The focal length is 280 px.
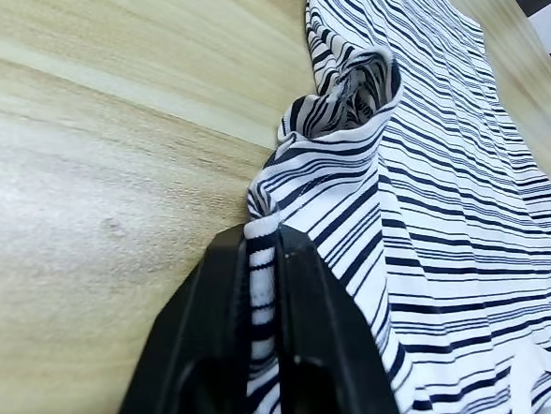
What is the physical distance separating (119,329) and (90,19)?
0.10 meters

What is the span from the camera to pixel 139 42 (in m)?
0.11

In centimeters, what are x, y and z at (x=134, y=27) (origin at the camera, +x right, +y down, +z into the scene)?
(-5.3, -6.7, 10.8)

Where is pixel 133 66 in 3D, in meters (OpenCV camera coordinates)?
(-0.051, -0.050, 0.102)

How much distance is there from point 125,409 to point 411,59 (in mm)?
265

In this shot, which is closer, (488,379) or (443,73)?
(488,379)

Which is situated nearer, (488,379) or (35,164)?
(35,164)

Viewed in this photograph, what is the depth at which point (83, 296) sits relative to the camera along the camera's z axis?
0.244ft

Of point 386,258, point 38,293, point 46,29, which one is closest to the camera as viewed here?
point 38,293

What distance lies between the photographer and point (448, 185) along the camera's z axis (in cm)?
19.2

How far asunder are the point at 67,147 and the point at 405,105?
19.2cm

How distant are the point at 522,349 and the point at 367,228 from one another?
0.498 feet

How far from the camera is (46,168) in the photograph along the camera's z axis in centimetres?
7.8

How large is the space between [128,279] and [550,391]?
274mm

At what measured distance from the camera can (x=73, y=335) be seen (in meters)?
0.07

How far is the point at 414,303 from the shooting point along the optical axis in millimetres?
130

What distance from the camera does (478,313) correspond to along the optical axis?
161 mm

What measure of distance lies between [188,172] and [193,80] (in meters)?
0.04

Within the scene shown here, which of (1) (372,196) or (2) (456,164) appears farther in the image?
(2) (456,164)

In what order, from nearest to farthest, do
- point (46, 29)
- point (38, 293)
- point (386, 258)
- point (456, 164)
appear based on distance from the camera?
point (38, 293) → point (46, 29) → point (386, 258) → point (456, 164)

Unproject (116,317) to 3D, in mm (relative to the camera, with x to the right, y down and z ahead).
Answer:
(-44, 31, 77)

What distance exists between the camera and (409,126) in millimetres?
187

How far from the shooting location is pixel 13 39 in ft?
0.27
